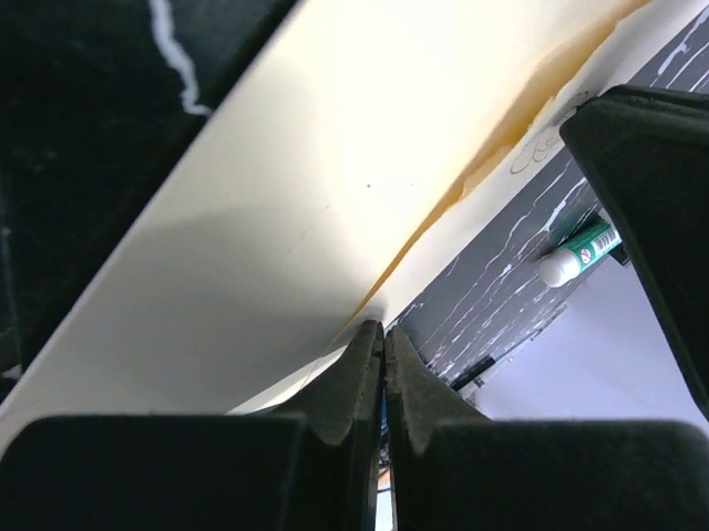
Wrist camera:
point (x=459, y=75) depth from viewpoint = 7.9 centimetres
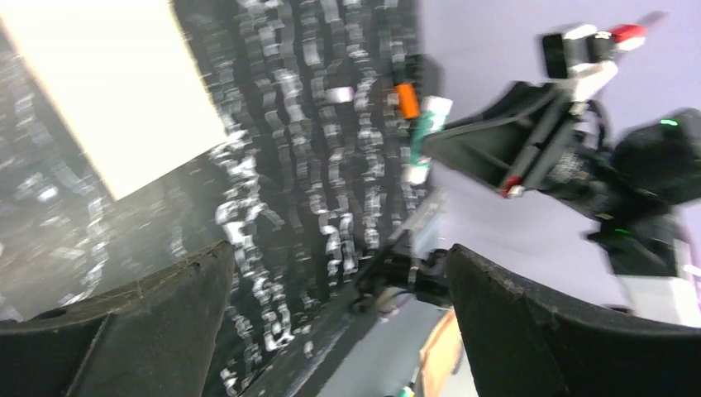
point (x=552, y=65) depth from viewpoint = 32.8 centimetres
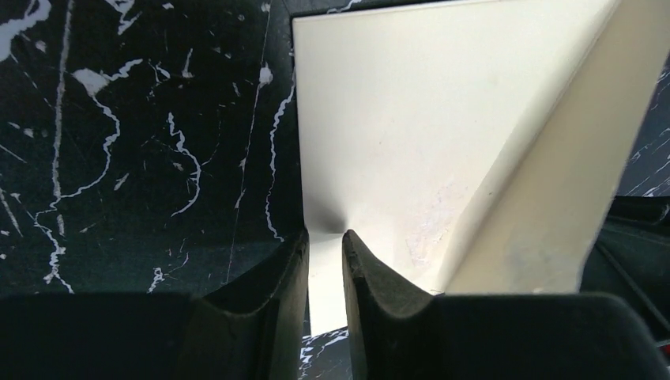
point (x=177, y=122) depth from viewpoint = 9.1 centimetres
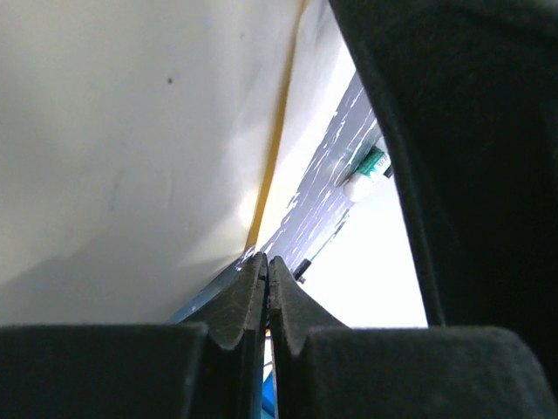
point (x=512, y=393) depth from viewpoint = 3.0 centimetres
